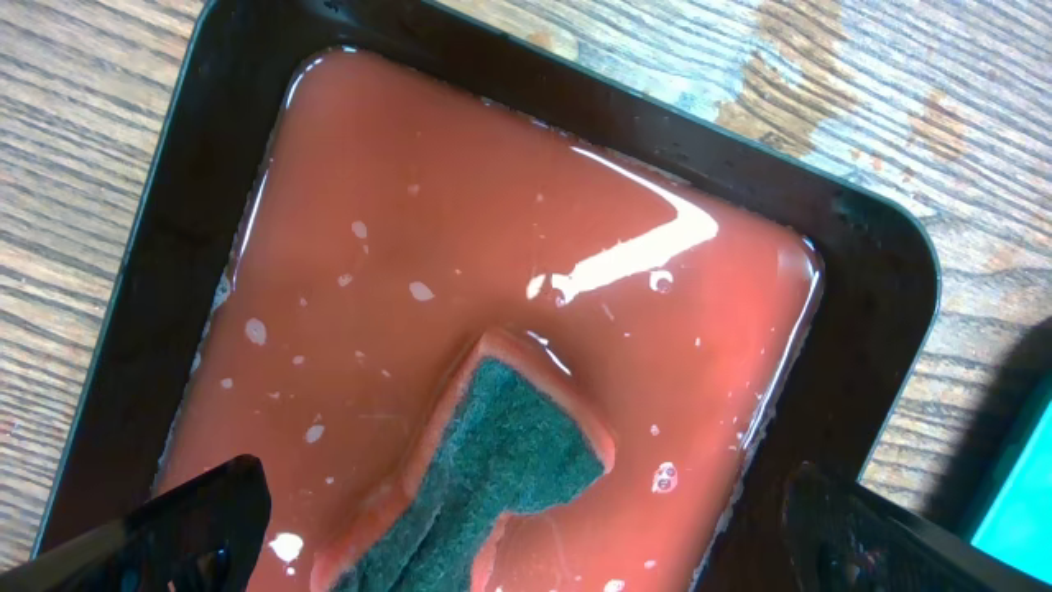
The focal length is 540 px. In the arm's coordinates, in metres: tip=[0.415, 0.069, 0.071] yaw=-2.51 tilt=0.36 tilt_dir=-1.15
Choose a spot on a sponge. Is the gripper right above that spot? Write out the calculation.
Sponge: pixel (513, 451)
Spot straight below the gripper: (510, 408)
Offset right in the image ≈ 0.001 m
Offset up in the image ≈ -0.012 m
Image right, in the arm's axes = (cos(yaw), sin(yaw)) = (cos(-2.51), sin(-2.51)) = (-0.807, -0.590)
Image up, in the arm's axes = (-sin(yaw), cos(yaw)) = (0.590, -0.807)
Move = offset right × image right + offset up × image up = 0.001 × (-0.807, -0.590) + (-0.012) × (0.590, -0.807) = (-0.008, 0.009) m
Target = tip + move = (0.415, 0.069) + (-0.008, 0.009) = (0.407, 0.078) m
Distance to move = √((-0.008)² + 0.009²) = 0.012 m
Lined up (within 0.02 m)? 0.012 < 0.02, so yes
